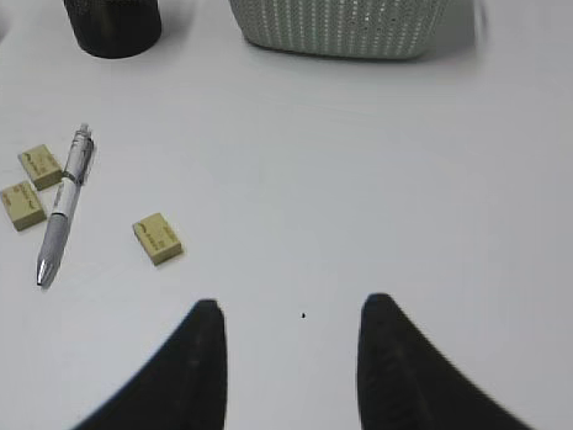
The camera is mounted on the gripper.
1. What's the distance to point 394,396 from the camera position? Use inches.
3.6 inches
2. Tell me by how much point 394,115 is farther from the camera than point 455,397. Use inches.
15.5 inches
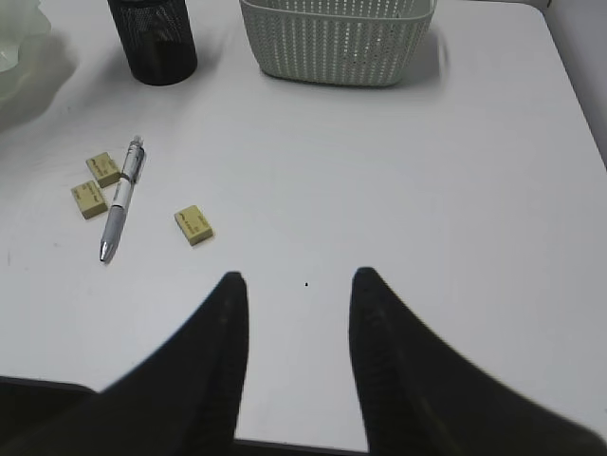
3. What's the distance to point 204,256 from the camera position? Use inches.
15.1 inches
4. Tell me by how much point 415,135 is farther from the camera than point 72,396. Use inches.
6.1 inches
